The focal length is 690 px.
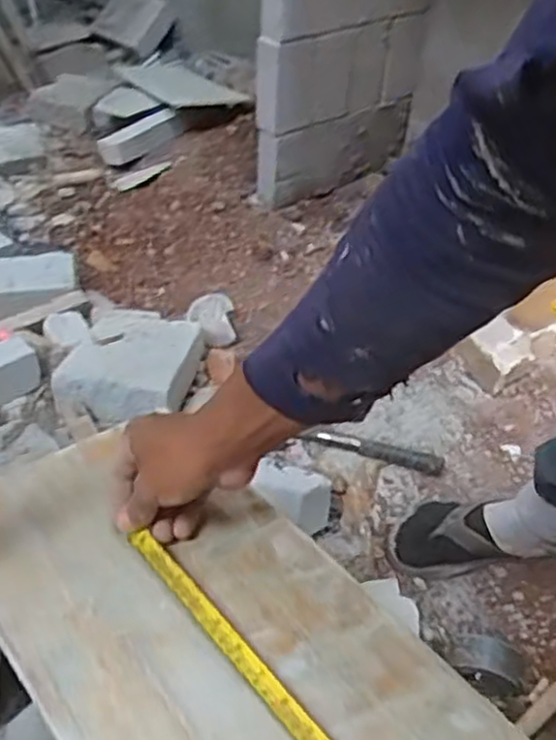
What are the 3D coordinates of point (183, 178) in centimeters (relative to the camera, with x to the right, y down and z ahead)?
(-25.4, -49.4, 191.2)

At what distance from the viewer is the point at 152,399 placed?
3.523ft

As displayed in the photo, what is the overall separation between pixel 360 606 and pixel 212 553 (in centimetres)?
12.3

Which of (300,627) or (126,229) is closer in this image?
(300,627)

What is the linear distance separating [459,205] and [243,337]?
1030 mm

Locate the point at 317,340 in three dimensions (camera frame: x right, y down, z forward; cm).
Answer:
(2.3, -1.6, 42.1)

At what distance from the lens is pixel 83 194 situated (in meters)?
1.790

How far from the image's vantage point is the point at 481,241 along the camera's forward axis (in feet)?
1.195

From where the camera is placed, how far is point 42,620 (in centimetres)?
47.8

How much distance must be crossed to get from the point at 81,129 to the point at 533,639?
189.9 cm

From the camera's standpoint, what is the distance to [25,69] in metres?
2.615

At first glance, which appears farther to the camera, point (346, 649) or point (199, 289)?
point (199, 289)

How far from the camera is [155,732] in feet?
1.336

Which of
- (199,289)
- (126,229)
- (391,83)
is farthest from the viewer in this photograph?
(391,83)

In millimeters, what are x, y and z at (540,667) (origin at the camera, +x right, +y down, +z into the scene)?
(330, 375, 854)

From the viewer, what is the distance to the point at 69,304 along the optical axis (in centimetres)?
135.8

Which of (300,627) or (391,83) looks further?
(391,83)

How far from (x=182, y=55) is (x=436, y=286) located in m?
2.441

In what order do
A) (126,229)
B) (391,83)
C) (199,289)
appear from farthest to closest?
(391,83) → (126,229) → (199,289)

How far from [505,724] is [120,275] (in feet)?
4.236

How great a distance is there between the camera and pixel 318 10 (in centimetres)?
172.3

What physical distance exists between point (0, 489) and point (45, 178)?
1429 mm

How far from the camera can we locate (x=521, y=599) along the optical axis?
938 mm
